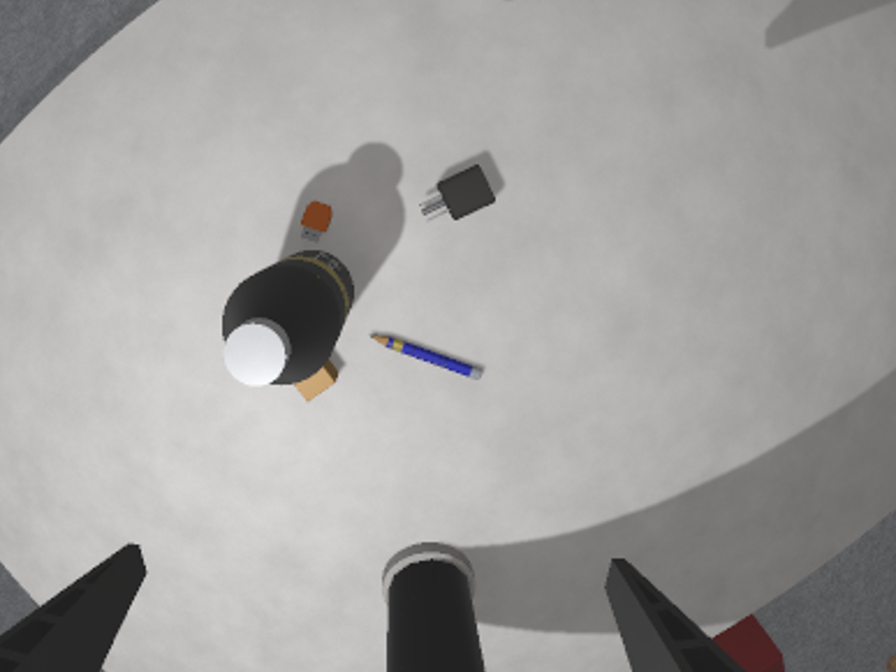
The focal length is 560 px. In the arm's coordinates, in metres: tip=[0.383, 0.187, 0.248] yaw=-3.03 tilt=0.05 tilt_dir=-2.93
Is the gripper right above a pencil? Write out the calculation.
Pencil: pixel (429, 355)
Going straight down, the gripper lands at: (387, 299)
Offset right in the picture ≈ 0.033 m
Offset up in the picture ≈ -0.044 m
Picture right, in the arm's axes = (cos(yaw), sin(yaw)) = (cos(-3.03), sin(-3.03)) = (-0.994, -0.111)
Picture up, in the arm's axes = (-sin(yaw), cos(yaw)) = (0.111, -0.994)
Move = offset right * picture right + offset up * picture up = 0.033 * (-0.994, -0.111) + (-0.044) * (0.111, -0.994) = (-0.038, 0.040) m
Goal = tip + move = (0.383, 0.187) + (-0.038, 0.040) = (0.345, 0.227) m
Length of the move = sqrt((-0.038)^2 + 0.040^2) = 0.055 m
Lined up (within 0.02 m)? 0.055 >= 0.02, so no
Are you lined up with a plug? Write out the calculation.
Plug: pixel (316, 221)
Going straight down, the gripper lands at: (387, 299)
Offset right in the picture ≈ -0.054 m
Offset up in the picture ≈ 0.061 m
Picture right, in the arm's axes = (cos(yaw), sin(yaw)) = (cos(-3.03), sin(-3.03)) = (-0.994, -0.111)
Picture up, in the arm's axes = (-sin(yaw), cos(yaw)) = (0.111, -0.994)
Move = offset right * picture right + offset up * picture up = -0.054 * (-0.994, -0.111) + 0.061 * (0.111, -0.994) = (0.060, -0.055) m
Goal = tip + move = (0.383, 0.187) + (0.060, -0.055) = (0.443, 0.132) m
Length of the move = sqrt(0.060^2 + (-0.055)^2) = 0.081 m
Lined up (within 0.02 m)? 0.081 >= 0.02, so no
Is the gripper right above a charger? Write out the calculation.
Charger: pixel (461, 193)
Going straight down, the gripper lands at: (387, 299)
Offset right in the picture ≈ 0.052 m
Offset up in the picture ≈ 0.083 m
Picture right, in the arm's axes = (cos(yaw), sin(yaw)) = (cos(-3.03), sin(-3.03)) = (-0.994, -0.111)
Picture up, in the arm's axes = (-sin(yaw), cos(yaw)) = (0.111, -0.994)
Move = offset right * picture right + offset up * picture up = 0.052 * (-0.994, -0.111) + 0.083 * (0.111, -0.994) = (-0.042, -0.088) m
Goal = tip + move = (0.383, 0.187) + (-0.042, -0.088) = (0.341, 0.099) m
Length of the move = sqrt((-0.042)^2 + (-0.088)^2) = 0.098 m
Lined up (within 0.02 m)? 0.098 >= 0.02, so no
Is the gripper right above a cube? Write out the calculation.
Cube: pixel (318, 381)
Going straight down, the gripper lands at: (387, 299)
Offset right in the picture ≈ -0.053 m
Offset up in the picture ≈ -0.058 m
Picture right, in the arm's axes = (cos(yaw), sin(yaw)) = (cos(-3.03), sin(-3.03)) = (-0.994, -0.111)
Picture up, in the arm's axes = (-sin(yaw), cos(yaw)) = (0.111, -0.994)
Move = offset right * picture right + offset up * picture up = -0.053 * (-0.994, -0.111) + (-0.058) * (0.111, -0.994) = (0.046, 0.064) m
Goal = tip + move = (0.383, 0.187) + (0.046, 0.064) = (0.429, 0.251) m
Length of the move = sqrt(0.046^2 + 0.064^2) = 0.079 m
Lined up (within 0.02 m)? 0.079 >= 0.02, so no
